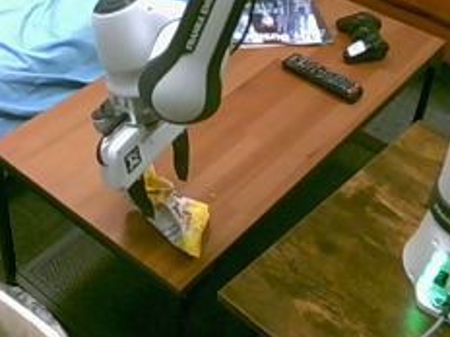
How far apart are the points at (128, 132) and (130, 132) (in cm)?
0.3
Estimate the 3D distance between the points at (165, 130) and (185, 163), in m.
0.097
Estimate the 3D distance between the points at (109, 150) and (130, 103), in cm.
6.8
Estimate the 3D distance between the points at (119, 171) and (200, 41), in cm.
25.6
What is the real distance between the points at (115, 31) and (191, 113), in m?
0.147
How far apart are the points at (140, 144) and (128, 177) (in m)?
0.048
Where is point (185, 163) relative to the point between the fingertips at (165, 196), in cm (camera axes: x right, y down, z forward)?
2.9, -4.9, 0.3
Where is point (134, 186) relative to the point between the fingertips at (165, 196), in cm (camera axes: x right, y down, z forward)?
-4.6, -2.8, -7.7
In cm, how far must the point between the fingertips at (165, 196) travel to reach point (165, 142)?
10.9
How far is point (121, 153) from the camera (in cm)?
102.3
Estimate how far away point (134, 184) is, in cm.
108.3
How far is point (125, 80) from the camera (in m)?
1.004
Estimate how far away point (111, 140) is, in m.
1.024
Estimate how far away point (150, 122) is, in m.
1.037
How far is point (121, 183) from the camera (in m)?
1.036
